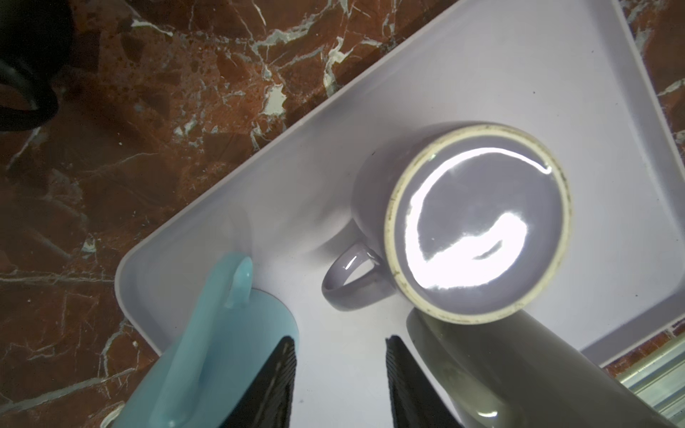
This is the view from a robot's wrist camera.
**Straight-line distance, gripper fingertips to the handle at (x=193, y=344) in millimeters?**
68 millimetres

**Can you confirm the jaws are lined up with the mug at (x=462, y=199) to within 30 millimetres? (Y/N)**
N

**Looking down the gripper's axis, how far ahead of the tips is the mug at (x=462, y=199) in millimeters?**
21 millimetres

